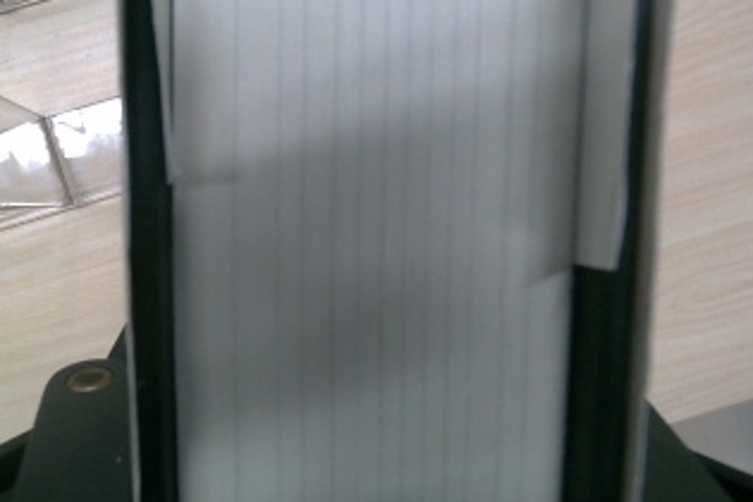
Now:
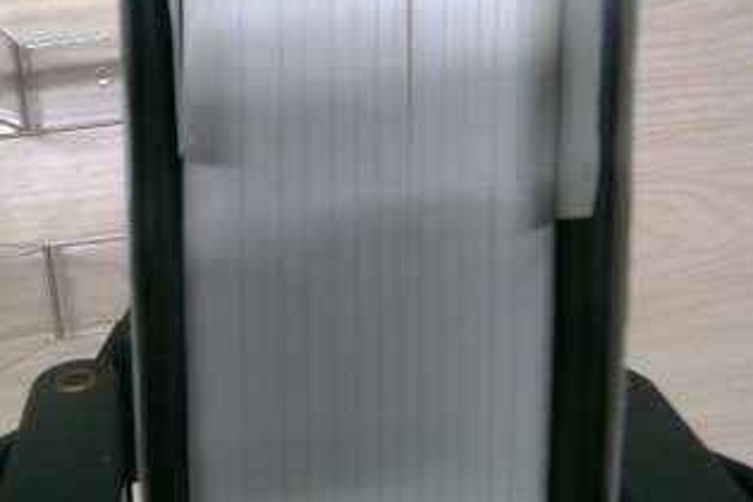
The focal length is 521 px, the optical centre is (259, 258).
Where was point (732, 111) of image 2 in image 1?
out of view
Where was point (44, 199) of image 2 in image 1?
[29, 72]
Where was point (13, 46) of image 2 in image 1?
out of view
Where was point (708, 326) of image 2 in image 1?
[684, 96]
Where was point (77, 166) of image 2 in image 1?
[55, 33]
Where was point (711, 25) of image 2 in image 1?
out of view
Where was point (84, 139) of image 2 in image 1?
[57, 5]
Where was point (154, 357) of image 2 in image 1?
on the gripper
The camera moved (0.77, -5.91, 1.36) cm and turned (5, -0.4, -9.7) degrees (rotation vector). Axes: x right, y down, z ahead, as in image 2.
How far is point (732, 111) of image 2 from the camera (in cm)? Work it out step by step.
In image 1: out of view, so can't triangulate
Estimated depth ~ 26.3 cm
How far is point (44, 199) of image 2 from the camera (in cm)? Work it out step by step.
In image 1: (29, 72)
Lens distortion: small
With the camera's turn undone = (29, 72) rotated by (-5, 0.4, 9.7) degrees = (70, 88)
Disparity in y = 88 - 199 = -111 px
Pixels from centre = 88 - 258 = -170 px
Depth = (focal length * move down - pixels from centre * move ahead) / disparity = (521 * (-5.91) - (-170) * 1.36) / (-111) = (-3079.11 - (-231.2)) / (-111) = -2847.91 / (-111) = 25.7 cm
